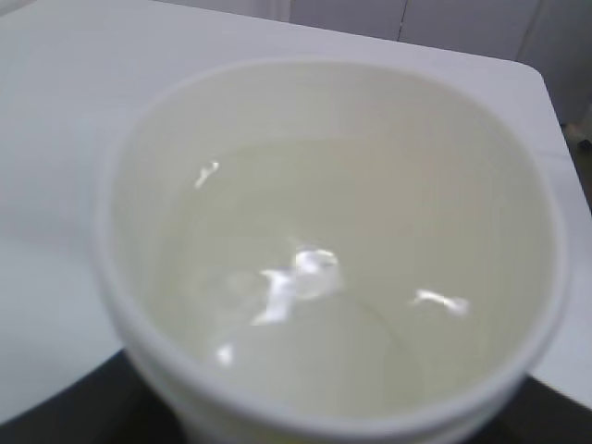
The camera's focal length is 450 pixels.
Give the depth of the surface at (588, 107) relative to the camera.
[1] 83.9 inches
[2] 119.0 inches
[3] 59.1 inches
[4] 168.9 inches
3
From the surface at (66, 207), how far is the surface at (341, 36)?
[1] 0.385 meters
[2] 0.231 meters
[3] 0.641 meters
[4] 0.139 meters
1
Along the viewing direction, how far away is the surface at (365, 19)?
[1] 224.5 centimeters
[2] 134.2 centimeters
2
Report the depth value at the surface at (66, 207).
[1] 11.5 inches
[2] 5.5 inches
1
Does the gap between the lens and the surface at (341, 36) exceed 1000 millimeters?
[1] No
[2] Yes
1
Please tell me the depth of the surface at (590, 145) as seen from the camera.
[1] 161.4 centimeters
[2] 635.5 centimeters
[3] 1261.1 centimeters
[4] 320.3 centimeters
1
